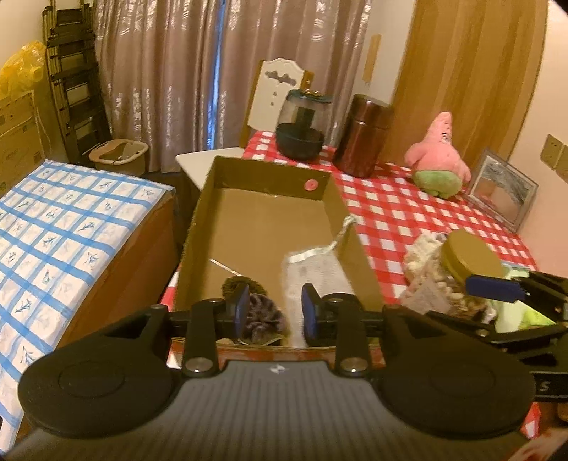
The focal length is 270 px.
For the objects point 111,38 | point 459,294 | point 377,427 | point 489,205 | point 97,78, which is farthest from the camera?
point 97,78

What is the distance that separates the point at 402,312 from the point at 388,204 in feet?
1.705

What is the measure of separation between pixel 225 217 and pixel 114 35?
1884 millimetres

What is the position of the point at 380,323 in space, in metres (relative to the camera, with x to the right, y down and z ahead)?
(0.038, 0.036, 0.087)

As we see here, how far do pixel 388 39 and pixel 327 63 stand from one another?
2.105ft

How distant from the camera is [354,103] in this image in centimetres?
55.9

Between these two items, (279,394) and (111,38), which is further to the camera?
(111,38)

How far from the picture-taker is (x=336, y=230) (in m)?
0.417

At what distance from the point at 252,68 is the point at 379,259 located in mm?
1413

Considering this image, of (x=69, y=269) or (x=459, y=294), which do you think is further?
(x=69, y=269)

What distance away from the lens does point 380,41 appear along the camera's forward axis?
0.793m

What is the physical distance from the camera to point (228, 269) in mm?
337

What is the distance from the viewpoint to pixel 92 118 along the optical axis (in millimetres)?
1567

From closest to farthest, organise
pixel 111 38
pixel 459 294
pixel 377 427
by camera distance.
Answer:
pixel 377 427, pixel 459 294, pixel 111 38

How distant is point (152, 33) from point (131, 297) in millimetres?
1556

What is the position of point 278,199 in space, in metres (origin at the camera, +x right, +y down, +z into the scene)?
(0.002, -0.048, 0.486)

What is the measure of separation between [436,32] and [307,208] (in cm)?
62.9

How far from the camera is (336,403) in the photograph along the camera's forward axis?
0.047 metres

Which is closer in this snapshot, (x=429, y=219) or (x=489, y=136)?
(x=429, y=219)

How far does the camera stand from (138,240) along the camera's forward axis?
78.7cm

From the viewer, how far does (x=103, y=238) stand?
2.227 ft

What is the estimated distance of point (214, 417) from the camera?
4.2cm

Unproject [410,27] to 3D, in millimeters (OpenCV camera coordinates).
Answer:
(360, -534, 495)
